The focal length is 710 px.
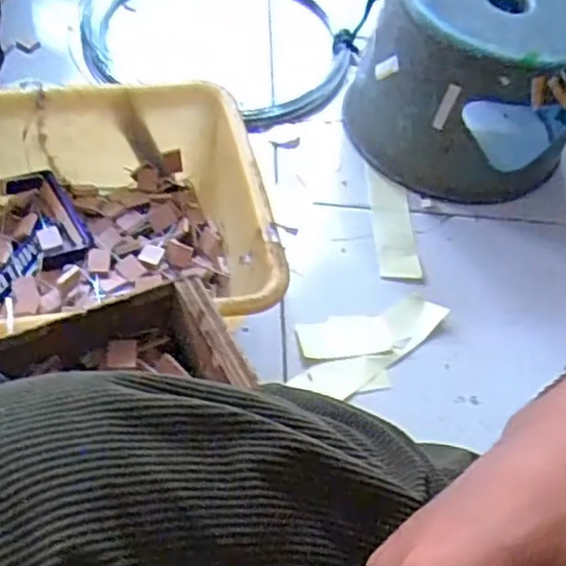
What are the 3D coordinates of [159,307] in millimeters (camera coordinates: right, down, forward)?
(-82, 17, 469)

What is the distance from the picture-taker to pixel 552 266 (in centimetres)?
77.4

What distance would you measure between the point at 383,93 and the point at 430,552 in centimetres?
63.0

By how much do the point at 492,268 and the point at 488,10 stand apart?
0.252m

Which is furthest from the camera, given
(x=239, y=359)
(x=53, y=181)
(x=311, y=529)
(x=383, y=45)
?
(x=383, y=45)

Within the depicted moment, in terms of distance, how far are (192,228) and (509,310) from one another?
31.7 centimetres

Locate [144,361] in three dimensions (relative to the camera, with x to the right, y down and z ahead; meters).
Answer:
(-0.094, 0.053, 0.471)

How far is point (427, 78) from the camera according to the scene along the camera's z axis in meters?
0.735

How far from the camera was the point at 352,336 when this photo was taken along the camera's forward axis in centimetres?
67.7

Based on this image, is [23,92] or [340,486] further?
[23,92]

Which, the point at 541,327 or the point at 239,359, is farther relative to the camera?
the point at 541,327

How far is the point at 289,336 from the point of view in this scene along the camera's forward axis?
65.9cm

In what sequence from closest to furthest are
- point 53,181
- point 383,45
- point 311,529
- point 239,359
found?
point 311,529
point 239,359
point 53,181
point 383,45

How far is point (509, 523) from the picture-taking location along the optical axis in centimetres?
22.3

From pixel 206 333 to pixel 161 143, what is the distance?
30.2cm

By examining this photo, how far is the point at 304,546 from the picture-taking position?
11.70 inches

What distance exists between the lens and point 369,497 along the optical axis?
31.2 centimetres

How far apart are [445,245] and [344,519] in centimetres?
51.1

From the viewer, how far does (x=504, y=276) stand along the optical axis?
0.757 meters

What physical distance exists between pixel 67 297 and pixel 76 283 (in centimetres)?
1.5

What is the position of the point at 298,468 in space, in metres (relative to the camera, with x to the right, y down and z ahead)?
(0.006, 0.079, 0.302)

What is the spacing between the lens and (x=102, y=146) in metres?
0.680

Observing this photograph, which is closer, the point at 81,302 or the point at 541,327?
the point at 81,302
